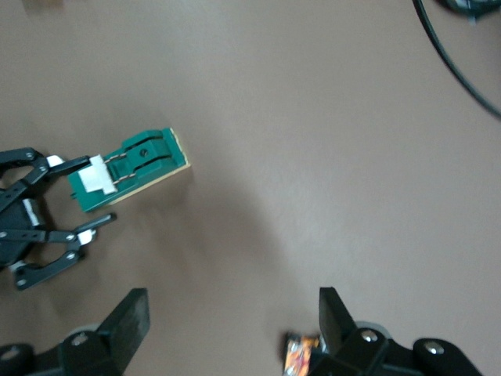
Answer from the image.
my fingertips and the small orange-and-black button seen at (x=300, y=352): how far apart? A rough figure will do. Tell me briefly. Something like 18 centimeters.
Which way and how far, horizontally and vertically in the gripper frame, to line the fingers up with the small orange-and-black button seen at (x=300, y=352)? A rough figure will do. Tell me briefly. It's 6 centimeters to the right and 12 centimeters down.
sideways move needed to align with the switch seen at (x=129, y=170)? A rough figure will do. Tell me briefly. My estimate is 11 centimeters to the left.
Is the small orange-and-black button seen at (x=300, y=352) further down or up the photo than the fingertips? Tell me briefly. The small orange-and-black button seen at (x=300, y=352) is further down in the photo.
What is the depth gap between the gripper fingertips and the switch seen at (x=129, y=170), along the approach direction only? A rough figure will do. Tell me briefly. I'd say 15 centimeters.
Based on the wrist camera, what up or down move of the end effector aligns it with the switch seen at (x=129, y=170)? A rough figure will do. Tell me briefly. A correction of 6 centimeters up.
